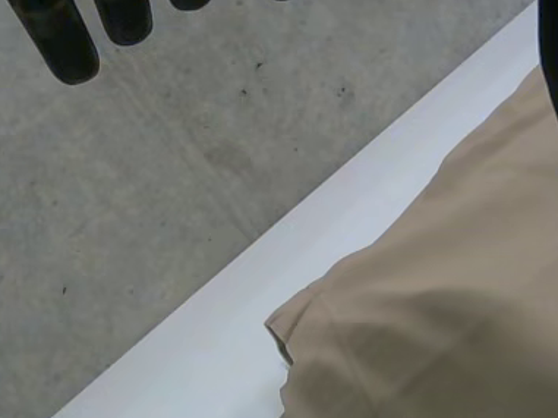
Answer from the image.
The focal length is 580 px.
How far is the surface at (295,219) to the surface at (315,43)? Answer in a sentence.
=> The surface at (295,219) and the surface at (315,43) sit about 24 cm from each other.
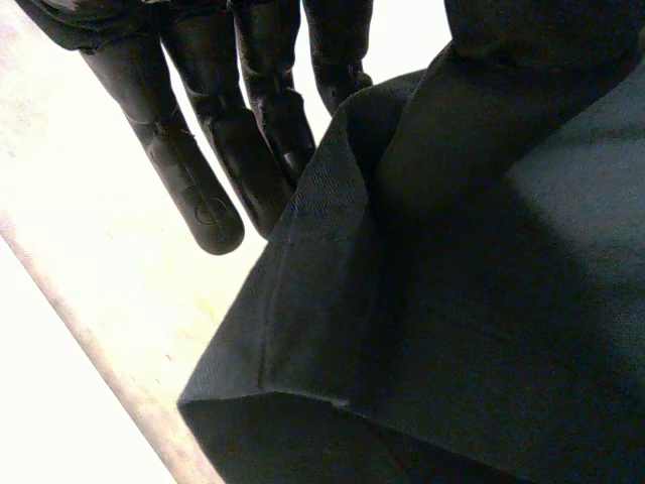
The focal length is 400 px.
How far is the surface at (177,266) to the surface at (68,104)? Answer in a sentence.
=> The surface at (177,266) and the surface at (68,104) sit about 47 cm from each other.
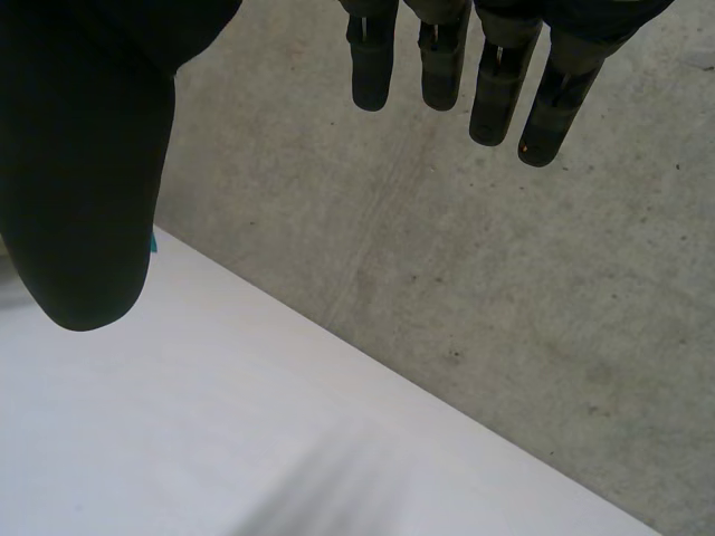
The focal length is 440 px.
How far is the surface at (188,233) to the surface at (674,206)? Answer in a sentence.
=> The surface at (188,233) and the surface at (674,206) sit about 79 cm from each other.
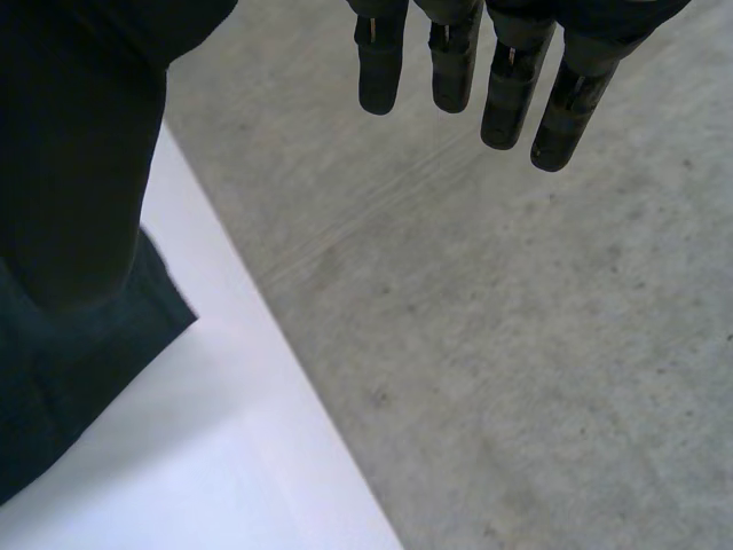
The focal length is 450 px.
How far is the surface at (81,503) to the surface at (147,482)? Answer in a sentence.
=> The surface at (81,503) and the surface at (147,482) sit about 5 cm from each other.
